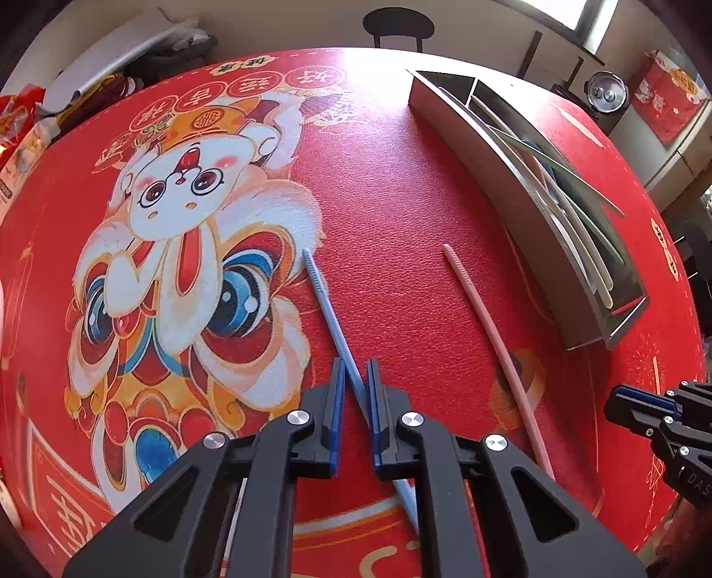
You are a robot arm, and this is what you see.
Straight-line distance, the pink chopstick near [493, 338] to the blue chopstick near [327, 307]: 9.4 cm.
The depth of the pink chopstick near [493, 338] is 13.9 cm.
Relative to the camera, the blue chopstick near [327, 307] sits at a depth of 14.2 cm.
